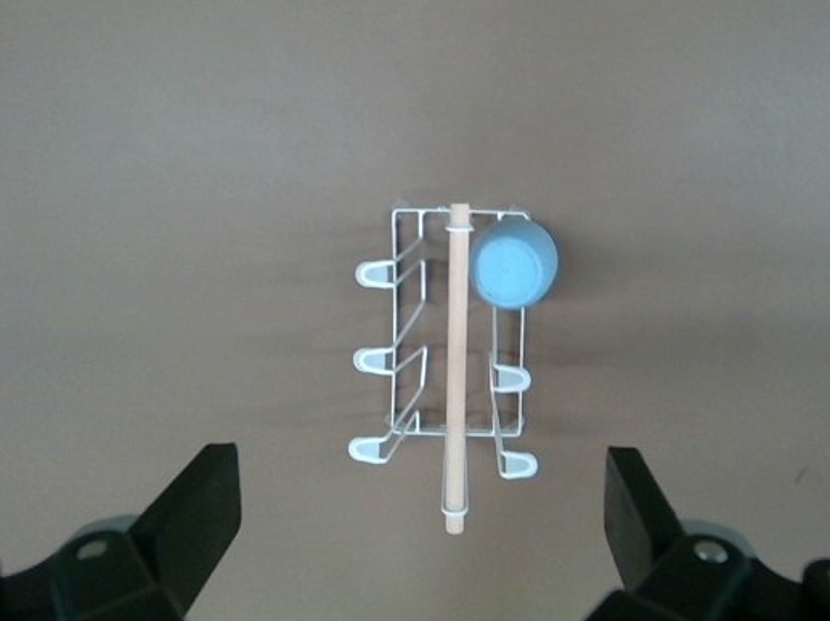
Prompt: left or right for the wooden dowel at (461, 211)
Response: right

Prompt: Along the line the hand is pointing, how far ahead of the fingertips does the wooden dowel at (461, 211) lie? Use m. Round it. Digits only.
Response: 0.28

